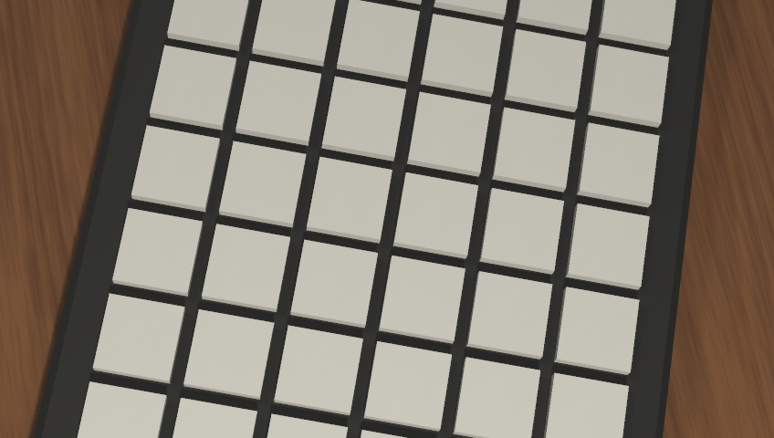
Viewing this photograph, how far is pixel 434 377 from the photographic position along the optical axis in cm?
33.6

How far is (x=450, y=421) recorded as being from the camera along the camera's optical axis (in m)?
0.337

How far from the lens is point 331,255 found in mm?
342

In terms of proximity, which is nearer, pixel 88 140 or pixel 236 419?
pixel 236 419

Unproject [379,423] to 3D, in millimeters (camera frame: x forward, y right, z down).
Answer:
(336, -2, 43)

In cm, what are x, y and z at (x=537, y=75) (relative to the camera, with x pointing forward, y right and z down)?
(35.7, 3.3, -3.2)

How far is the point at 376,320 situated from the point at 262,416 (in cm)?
3.2

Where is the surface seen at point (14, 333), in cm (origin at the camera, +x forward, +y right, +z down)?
(34.9, -8.1, 2.5)

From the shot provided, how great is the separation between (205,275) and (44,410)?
44 mm

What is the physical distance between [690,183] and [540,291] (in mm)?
44

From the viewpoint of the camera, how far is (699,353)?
1.180ft

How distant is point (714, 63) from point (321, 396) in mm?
126

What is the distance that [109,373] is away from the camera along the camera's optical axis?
1.096ft

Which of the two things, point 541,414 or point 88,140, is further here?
point 88,140

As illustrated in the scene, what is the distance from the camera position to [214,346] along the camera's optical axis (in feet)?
1.097

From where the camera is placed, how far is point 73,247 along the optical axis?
0.355 meters

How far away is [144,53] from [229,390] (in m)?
0.078

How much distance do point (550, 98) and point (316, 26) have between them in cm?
5.4

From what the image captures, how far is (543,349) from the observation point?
0.343 meters

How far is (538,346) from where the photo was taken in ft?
1.115

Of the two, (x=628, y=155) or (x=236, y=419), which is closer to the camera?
(x=236, y=419)
